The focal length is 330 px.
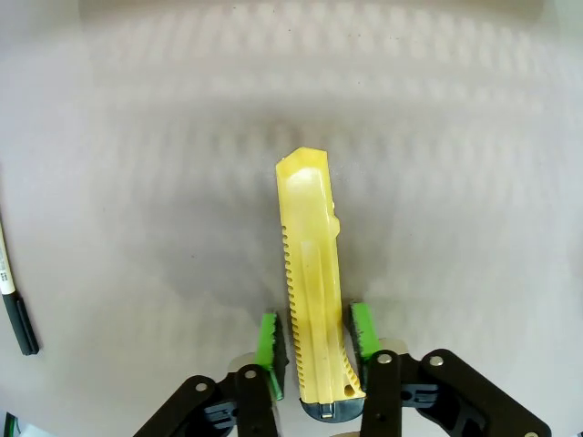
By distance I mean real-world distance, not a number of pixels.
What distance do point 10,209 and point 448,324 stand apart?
26.8cm

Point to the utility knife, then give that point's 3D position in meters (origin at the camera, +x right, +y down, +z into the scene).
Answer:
[310,237], at (0.008, 0.006, 0.135)

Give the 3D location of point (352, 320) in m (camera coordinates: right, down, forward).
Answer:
(0.026, 0.041, 0.132)

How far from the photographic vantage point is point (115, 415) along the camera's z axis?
190mm

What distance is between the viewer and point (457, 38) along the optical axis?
0.12 meters

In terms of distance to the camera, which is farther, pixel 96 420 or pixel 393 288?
pixel 96 420

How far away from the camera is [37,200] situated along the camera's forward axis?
15.1 centimetres

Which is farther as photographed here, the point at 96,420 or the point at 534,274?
the point at 96,420

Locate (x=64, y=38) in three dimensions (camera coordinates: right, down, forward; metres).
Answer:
(-0.122, -0.099, 0.128)

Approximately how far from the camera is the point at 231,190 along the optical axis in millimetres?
144

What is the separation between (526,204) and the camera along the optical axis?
13.8cm

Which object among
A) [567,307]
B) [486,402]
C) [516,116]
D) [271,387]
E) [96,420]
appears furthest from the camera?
[96,420]

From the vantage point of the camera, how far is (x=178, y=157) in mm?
142

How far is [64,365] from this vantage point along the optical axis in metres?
0.18

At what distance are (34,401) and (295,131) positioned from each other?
0.32m

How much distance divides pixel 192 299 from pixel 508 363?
193 millimetres

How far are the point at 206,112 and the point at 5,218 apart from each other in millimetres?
155

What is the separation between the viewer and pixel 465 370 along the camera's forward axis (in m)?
0.09
